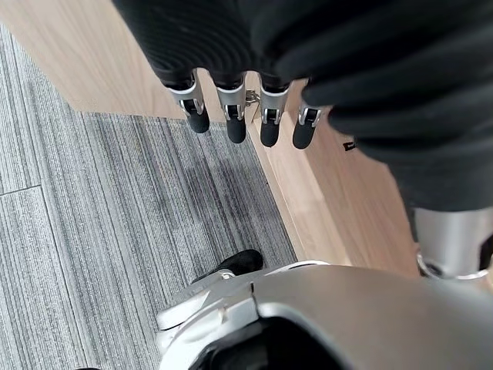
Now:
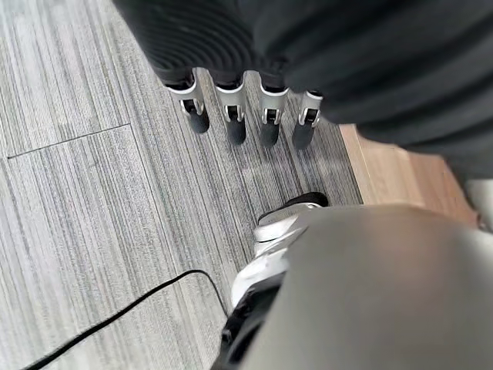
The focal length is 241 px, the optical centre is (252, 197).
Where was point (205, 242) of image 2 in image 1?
[125, 319]
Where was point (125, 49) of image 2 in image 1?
[44, 108]
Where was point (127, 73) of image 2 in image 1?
[43, 132]
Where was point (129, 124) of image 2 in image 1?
[39, 186]
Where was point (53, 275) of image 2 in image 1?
out of view
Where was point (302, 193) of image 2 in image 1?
[237, 251]
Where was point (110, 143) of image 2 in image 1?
[13, 208]
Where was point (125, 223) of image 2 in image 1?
[23, 304]
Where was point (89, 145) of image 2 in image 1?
out of view
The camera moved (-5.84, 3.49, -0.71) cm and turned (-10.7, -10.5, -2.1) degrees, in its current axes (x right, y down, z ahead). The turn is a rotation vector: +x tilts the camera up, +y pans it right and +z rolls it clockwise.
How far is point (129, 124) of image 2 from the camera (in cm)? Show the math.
In image 1: (39, 186)
Lens distortion: small
Corrected for the turn = (39, 186) rotated by (10.7, 10.5, 2.1) degrees = (104, 138)
Parallax in x = 104 - 129 = -25 px
Pixels from centre = 104 - 252 = -148 px
Depth = (focal length × move right - pixels from centre × move ahead) / parallax = (241 × (-5.84) - (-148) × (-0.71)) / (-25) = (-1407.44 - 105.08) / (-25) = -1512.52 / (-25) = 60.5 cm
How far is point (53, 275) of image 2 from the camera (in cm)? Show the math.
In image 1: out of view, so can't triangulate
Depth by eye ≈ 59.0 cm
